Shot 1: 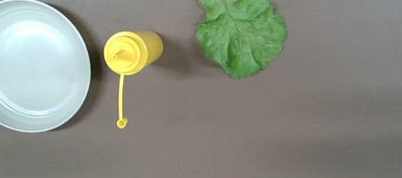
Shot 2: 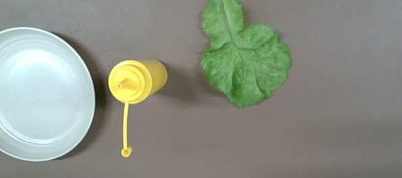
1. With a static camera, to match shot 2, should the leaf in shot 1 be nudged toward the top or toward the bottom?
toward the bottom
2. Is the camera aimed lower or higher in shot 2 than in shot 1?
higher
